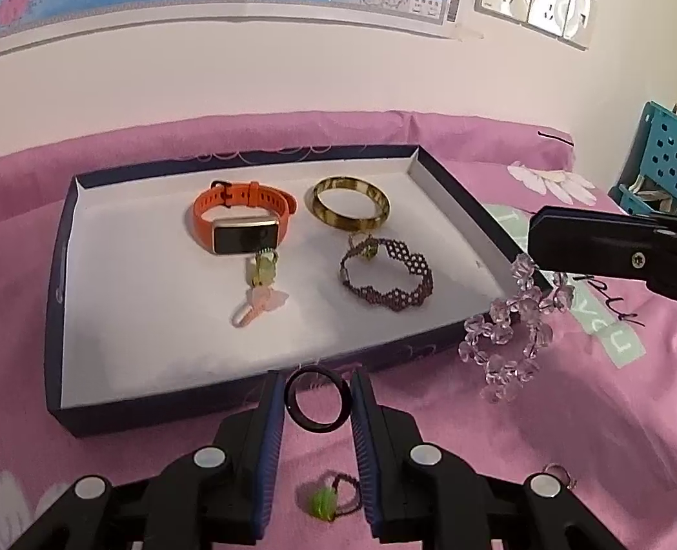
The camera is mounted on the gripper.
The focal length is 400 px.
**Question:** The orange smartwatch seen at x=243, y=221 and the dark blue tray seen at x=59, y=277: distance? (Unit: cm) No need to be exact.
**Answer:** around 12 cm

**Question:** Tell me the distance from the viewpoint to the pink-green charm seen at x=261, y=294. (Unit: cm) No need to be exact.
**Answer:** around 22 cm

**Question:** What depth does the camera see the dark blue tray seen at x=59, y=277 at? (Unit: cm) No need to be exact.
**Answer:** around 18 cm

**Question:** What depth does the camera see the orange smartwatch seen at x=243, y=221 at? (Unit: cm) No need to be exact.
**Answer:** around 24 cm

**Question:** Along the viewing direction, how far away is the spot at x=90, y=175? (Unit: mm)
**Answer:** around 242 mm

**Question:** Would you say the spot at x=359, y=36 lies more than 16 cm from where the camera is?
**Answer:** yes

